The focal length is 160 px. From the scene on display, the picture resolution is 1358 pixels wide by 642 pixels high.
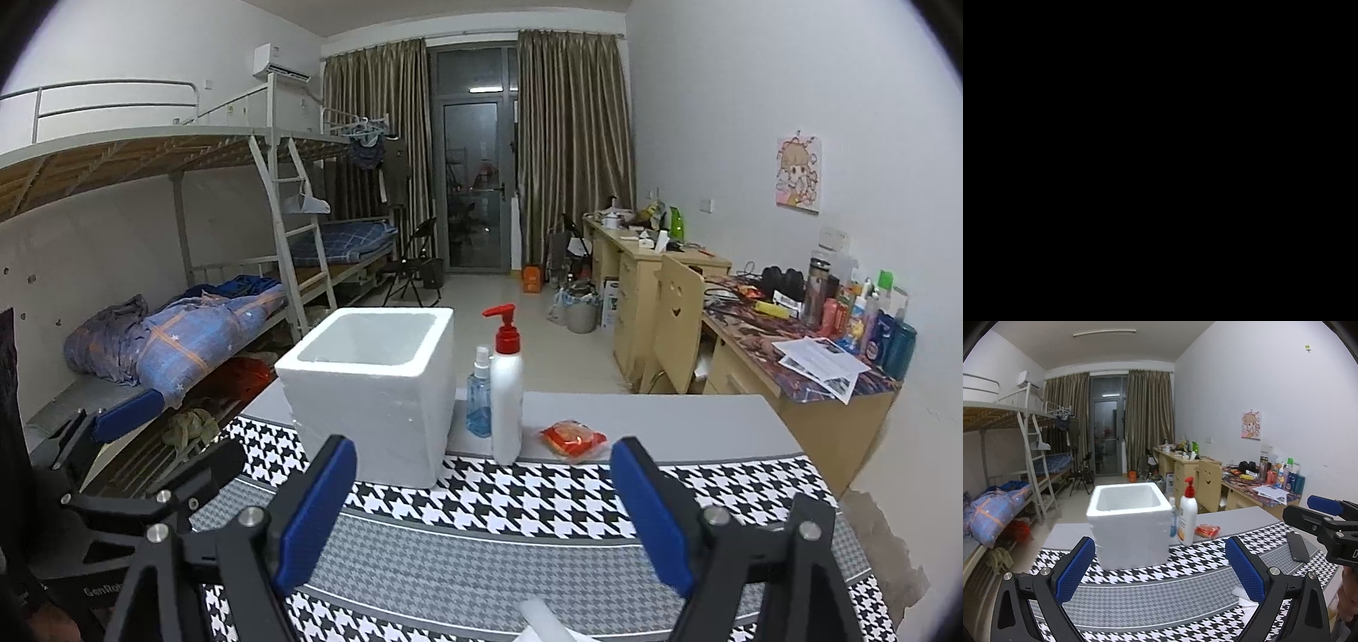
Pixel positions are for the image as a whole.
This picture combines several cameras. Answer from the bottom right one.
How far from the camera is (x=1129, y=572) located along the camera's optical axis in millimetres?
324

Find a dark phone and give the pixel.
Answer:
(1298, 547)

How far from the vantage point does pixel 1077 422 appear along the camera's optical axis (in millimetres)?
3087

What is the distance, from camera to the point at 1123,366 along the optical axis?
3.070 meters

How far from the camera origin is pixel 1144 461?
3.410m

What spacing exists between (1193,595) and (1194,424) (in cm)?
283.1

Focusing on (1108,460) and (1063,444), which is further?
(1108,460)

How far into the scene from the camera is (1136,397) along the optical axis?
3.374 m

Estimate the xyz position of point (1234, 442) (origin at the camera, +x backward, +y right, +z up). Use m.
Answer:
(-1.710, 0.891, 0.484)

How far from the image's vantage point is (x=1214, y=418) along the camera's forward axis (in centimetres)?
207.9

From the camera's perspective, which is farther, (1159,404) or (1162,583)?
(1159,404)

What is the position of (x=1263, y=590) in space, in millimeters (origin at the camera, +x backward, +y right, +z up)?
(-50, 50, -52)

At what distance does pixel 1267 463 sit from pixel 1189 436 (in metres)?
2.026

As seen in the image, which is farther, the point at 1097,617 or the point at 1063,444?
the point at 1063,444

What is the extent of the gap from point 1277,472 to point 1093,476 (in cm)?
339.9

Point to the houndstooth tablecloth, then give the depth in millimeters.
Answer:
(1158, 592), 271 millimeters

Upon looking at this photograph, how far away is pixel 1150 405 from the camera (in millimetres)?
3499

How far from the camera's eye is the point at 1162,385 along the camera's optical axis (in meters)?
3.421

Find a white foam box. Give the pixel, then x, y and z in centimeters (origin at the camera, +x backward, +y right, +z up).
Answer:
(1130, 523), at (-29.5, -5.8, -8.1)

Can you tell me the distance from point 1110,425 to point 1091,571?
149.60 inches
